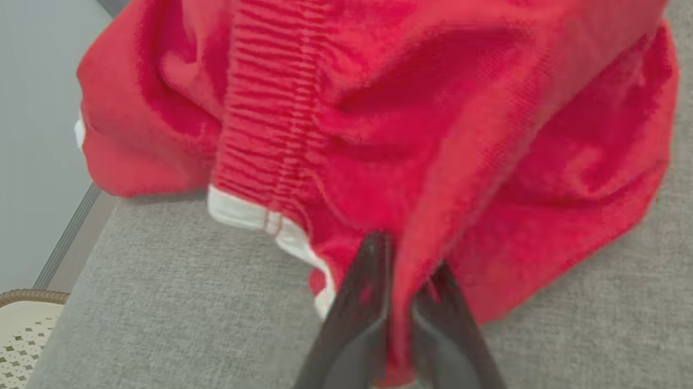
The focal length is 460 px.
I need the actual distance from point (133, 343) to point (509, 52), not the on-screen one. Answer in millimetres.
approx. 154 millimetres
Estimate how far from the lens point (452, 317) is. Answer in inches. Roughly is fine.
approx. 3 inches
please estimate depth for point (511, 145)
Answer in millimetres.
approx. 94 millimetres
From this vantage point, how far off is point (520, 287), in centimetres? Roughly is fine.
approx. 12 centimetres
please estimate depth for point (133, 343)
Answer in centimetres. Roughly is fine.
approx. 16 centimetres
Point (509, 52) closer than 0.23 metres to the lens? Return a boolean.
true
